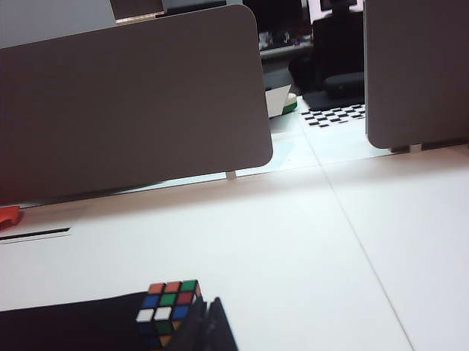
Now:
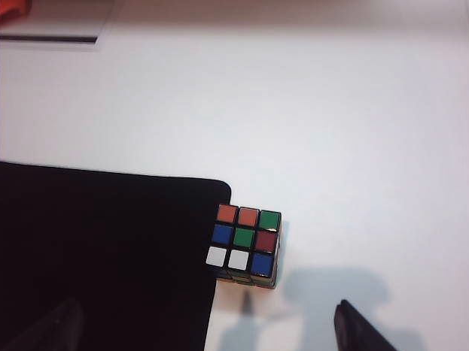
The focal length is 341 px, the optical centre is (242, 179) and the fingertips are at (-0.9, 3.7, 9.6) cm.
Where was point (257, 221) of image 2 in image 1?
[179, 287]
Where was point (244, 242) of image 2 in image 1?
[168, 302]
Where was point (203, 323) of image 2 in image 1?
out of view
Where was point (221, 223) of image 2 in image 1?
[151, 295]
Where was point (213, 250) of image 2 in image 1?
[142, 312]
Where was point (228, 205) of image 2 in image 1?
[157, 284]
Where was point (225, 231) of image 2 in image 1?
[153, 299]
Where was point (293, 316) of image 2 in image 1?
out of view
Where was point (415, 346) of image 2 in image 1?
out of view
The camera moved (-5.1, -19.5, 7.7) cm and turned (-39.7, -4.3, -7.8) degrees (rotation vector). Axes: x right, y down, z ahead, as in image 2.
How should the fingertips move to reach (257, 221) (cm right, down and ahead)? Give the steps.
In image 1: (179, 287)
Lens distortion: small
Corrected for the turn = (179, 287) rotated by (39.7, 4.3, 7.8) degrees = (207, 33)
Disparity in y = 33 - 221 = -188 px
Pixels from centre = 33 - 179 = -146 px
Depth = (focal length * move down - pixels from centre * move ahead) / disparity = (341 * (-19.5) - (-146) * 7.7) / (-188) = (-6649.5 - (-1124.2)) / (-188) = -5525.3 / (-188) = 29.4 cm
Right of the camera = (x - centre x) * depth / focal length = (257 - 242) * 29.4 / 341 = 1.3 cm
Down from the camera = (y - centre y) * depth / focal length = (221 - 179) * 29.4 / 341 = 3.6 cm
Offset = (right, down, depth) - fingertips = (1.3, 3.6, 29.4) - (-0.9, 3.7, 9.6) = (2.2, -0.1, 19.8) cm
Between the fingers? no
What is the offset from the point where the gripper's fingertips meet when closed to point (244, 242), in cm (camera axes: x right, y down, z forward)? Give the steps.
In image 1: (168, 302)
Lens distortion: small
Corrected for the turn = (168, 302) rotated by (39.7, 4.3, 7.8) degrees = (196, 47)
Disparity in y = 47 - 242 = -195 px
Pixels from centre = 47 - 179 = -132 px
Depth = (focal length * move down - pixels from centre * move ahead) / disparity = (341 * (-19.5) - (-132) * 7.7) / (-195) = (-6649.5 - (-1016.4)) / (-195) = -5633.1 / (-195) = 28.9 cm
Right of the camera = (x - centre x) * depth / focal length = (244 - 242) * 28.9 / 341 = 0.2 cm
Down from the camera = (y - centre y) * depth / focal length = (242 - 179) * 28.9 / 341 = 5.3 cm
Offset = (right, down, depth) - fingertips = (0.2, 5.3, 28.9) - (-0.9, 3.7, 9.6) = (1.1, 1.6, 19.3) cm
Between the fingers? no
